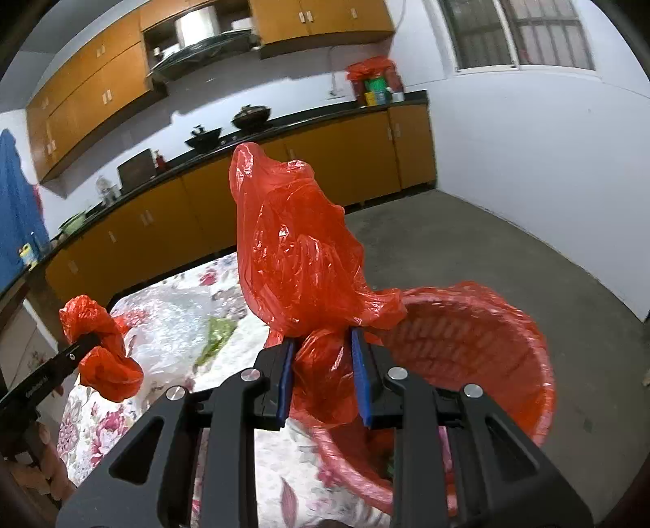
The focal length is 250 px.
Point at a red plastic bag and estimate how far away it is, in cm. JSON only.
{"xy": [301, 261], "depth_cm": 10.6}
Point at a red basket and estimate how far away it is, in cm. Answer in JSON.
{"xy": [459, 334], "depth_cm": 31.8}
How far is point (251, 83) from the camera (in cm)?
166.5
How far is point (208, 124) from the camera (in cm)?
174.2
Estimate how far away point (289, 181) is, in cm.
11.5
